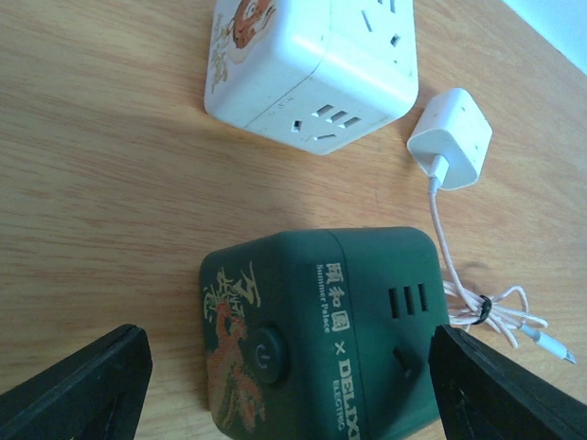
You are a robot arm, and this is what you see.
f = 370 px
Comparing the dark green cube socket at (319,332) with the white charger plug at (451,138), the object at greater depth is the white charger plug.
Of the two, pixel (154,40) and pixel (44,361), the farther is pixel (154,40).
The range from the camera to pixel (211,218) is 133 mm.
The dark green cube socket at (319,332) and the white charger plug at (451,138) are 153 mm apart.
